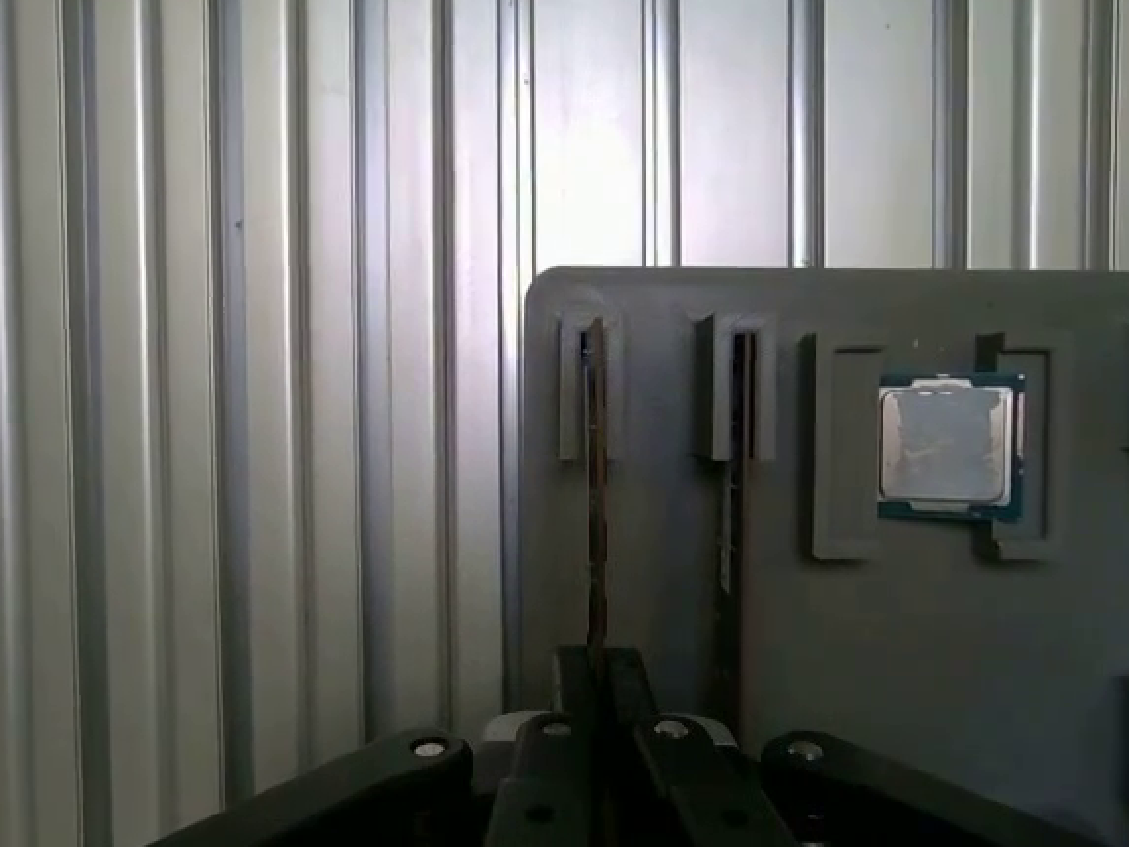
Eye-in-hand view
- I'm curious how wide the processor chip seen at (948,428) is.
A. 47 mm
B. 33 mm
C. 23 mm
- B.
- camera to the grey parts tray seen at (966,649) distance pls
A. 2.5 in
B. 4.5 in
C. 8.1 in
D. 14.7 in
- C.
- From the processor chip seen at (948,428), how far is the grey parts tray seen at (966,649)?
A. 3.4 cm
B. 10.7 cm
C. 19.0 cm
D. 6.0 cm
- D.
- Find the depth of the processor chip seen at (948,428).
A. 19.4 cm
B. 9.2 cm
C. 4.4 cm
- A.
